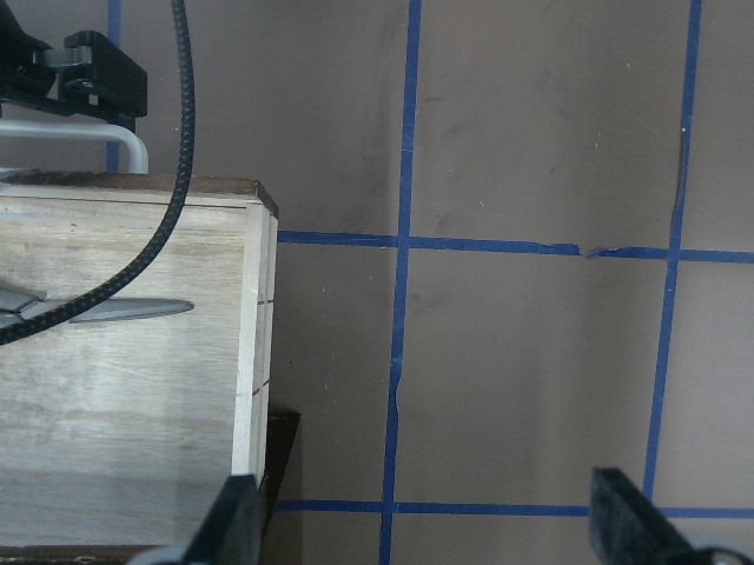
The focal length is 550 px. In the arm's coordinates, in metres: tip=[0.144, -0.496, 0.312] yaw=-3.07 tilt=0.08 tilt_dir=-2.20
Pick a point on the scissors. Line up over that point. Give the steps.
Scissors: pixel (19, 306)
Spot straight below the gripper: (378, 335)
Error right in the picture ≈ -0.227 m
Error up in the picture ≈ 0.041 m
Picture right, in the arm's axes = (cos(yaw), sin(yaw)) = (cos(-3.07), sin(-3.07)) = (-0.997, -0.072)
Picture up, in the arm's axes = (-sin(yaw), cos(yaw)) = (0.072, -0.997)
Move = error right * picture right + error up * picture up = -0.227 * (-0.997, -0.072) + 0.041 * (0.072, -0.997) = (0.229, -0.025) m
Target = tip + move = (0.144, -0.496) + (0.229, -0.025) = (0.373, -0.521) m
Distance to move = sqrt(0.229^2 + (-0.025)^2) = 0.230 m
Lined up before moving (within 0.02 m)? 0.230 >= 0.02, so no
